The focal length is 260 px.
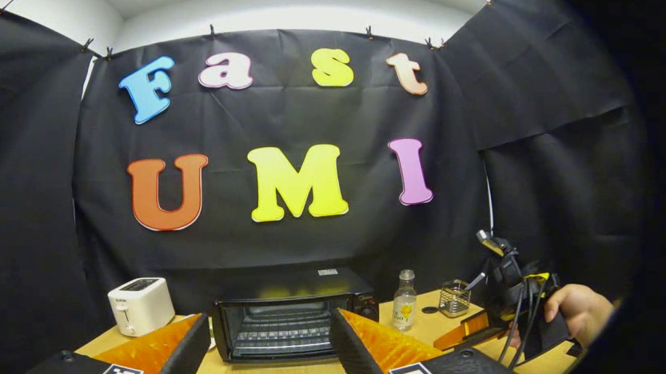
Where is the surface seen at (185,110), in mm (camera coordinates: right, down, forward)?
(-524, -336, 788)

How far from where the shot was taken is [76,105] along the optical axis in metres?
0.530

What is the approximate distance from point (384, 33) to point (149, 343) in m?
1.620

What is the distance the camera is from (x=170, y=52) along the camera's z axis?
0.792m

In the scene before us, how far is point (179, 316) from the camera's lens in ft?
1.957

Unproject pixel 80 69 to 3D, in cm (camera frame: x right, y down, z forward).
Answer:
(-94.3, -59.1, 52.5)

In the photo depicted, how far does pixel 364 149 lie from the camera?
0.926m

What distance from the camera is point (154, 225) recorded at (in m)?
0.666

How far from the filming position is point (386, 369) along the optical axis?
0.242ft

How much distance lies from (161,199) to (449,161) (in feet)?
3.590

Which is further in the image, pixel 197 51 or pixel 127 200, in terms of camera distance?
pixel 197 51

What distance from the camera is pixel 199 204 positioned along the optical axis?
2.396 ft

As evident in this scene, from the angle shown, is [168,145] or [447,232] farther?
[447,232]

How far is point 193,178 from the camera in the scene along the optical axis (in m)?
0.744

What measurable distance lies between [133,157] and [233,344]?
30.01 inches

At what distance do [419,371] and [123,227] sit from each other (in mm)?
913

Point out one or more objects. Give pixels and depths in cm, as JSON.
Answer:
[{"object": "white toaster", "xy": [140, 306], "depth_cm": 41.1}, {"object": "black electric oven", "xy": [285, 324], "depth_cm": 52.8}]
